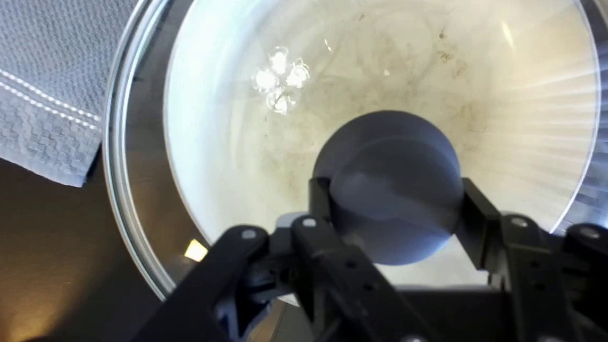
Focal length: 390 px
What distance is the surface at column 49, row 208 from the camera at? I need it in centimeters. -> 33.3 cm
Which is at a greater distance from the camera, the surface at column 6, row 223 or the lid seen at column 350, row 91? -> the surface at column 6, row 223
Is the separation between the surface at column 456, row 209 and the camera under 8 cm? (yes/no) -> no
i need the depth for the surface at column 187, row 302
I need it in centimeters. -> 9.1 cm
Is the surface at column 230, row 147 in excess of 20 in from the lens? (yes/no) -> no
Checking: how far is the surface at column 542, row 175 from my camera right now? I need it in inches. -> 9.6 in
